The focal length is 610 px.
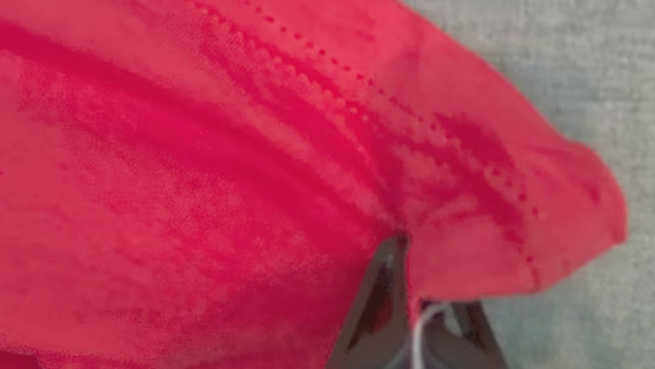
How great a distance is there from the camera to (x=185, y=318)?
0.105 metres

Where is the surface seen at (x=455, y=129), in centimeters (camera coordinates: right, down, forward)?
(2.0, -0.8, 9.2)

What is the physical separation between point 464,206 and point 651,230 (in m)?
0.030

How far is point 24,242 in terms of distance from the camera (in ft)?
0.360

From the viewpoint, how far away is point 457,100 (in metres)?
0.092

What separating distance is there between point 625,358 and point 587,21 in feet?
0.178

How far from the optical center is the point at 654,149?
91mm

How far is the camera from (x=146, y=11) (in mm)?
102

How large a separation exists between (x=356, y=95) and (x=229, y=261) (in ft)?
0.114

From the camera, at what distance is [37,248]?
10.9 centimetres

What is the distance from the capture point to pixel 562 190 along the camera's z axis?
0.091 meters

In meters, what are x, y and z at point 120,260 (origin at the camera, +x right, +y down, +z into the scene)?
(-0.035, 0.013, 0.107)

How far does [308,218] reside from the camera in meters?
0.100

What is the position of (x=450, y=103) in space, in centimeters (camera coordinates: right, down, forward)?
(1.9, -1.2, 9.2)

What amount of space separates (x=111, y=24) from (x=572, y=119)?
0.076m

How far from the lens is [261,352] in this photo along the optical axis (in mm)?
103

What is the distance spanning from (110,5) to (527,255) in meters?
0.078

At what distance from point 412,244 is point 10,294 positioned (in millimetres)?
71
